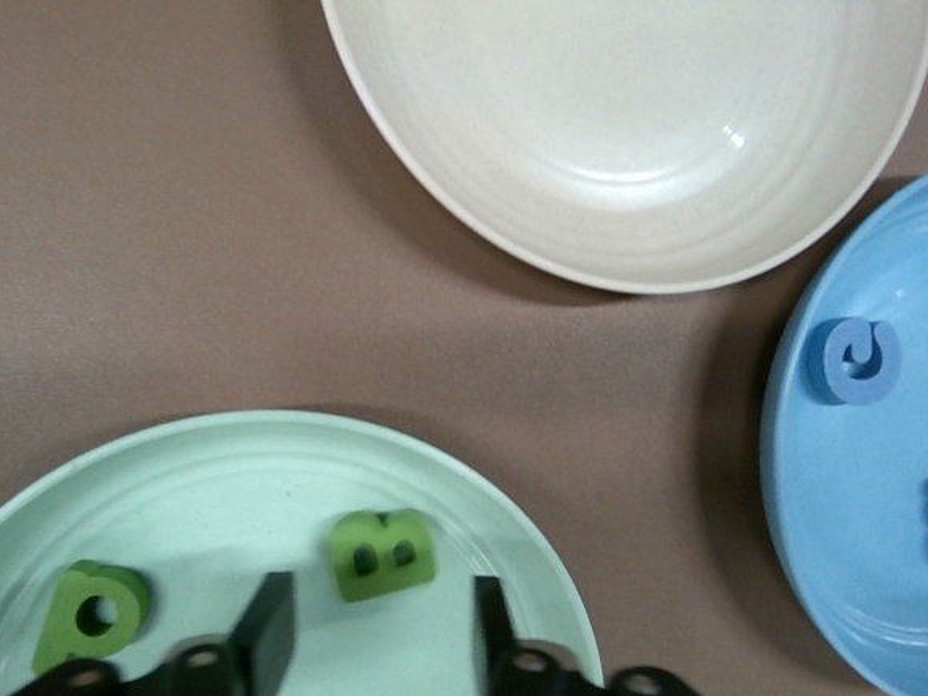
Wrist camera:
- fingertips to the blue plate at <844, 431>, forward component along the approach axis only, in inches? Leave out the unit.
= 2.3
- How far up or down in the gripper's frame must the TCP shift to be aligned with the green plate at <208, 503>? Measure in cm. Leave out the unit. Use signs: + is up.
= 2.8
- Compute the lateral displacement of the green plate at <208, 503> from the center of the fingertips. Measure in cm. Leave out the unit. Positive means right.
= -5.1
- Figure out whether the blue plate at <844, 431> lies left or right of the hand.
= right
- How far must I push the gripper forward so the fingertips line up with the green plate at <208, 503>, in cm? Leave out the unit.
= 1.7
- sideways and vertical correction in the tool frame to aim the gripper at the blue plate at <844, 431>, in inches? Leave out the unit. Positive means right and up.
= [6.3, 1.7]
